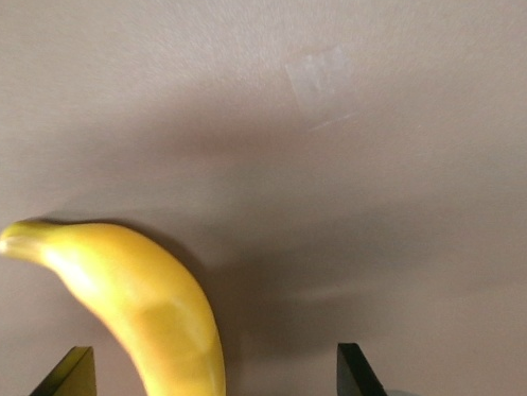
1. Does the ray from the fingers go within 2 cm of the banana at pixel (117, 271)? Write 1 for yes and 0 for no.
0
